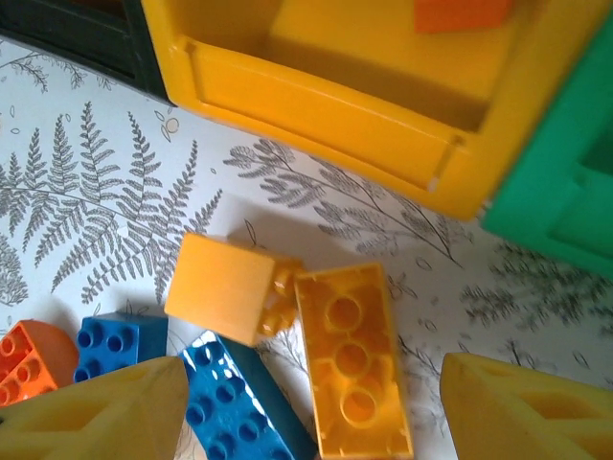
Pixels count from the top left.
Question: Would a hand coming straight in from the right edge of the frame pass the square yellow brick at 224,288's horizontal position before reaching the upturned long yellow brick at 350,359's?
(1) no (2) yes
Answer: 1

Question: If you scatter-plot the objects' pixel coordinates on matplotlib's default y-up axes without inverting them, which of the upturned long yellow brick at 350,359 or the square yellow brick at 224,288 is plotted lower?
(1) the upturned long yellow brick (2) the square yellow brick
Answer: 2

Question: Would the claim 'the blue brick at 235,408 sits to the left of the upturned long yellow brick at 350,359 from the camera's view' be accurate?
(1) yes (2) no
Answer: 1

